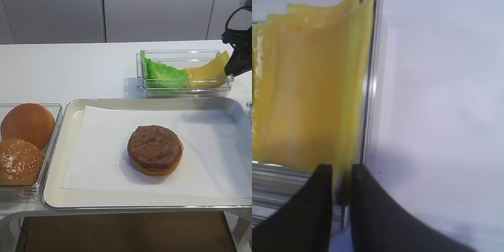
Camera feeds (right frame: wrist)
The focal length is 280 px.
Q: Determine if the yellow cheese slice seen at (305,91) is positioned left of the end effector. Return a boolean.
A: True
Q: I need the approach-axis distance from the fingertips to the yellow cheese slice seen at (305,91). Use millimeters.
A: 52
